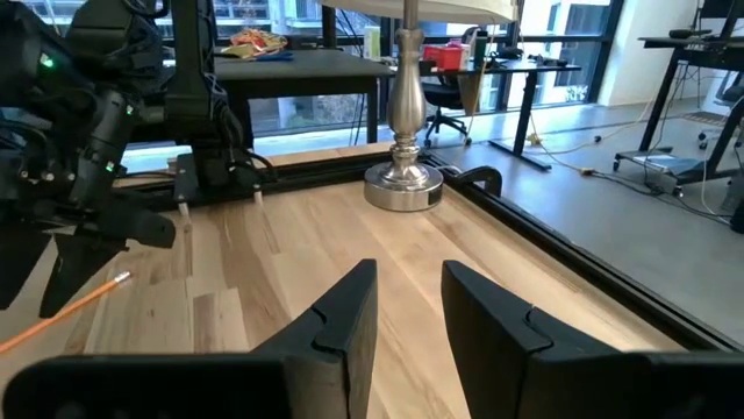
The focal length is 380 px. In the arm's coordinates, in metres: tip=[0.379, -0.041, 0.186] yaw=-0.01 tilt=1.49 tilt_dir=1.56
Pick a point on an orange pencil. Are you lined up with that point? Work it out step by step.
Orange pencil: pixel (122, 277)
Going straight down, the gripper lands: below the picture
Gap right in the picture ≈ -0.293 m
Gap up in the picture ≈ 0.251 m
Picture right, in the arm's axes = (cos(yaw), sin(yaw)) = (cos(-0.01), sin(-0.01)) = (1.000, -0.010)
Picture up, in the arm's axes = (-sin(yaw), cos(yaw)) = (0.010, 1.000)
Move = gap right * picture right + gap up * picture up = -0.293 * (1.000, -0.010) + 0.251 * (0.010, 1.000) = (-0.290, 0.254) m
Target = tip + move = (0.379, -0.041) + (-0.290, 0.254) = (0.089, 0.213) m
Length of the move = sqrt((-0.290)^2 + 0.254^2) = 0.386 m
Lined up (within 0.02 m)? 0.386 >= 0.02, so no
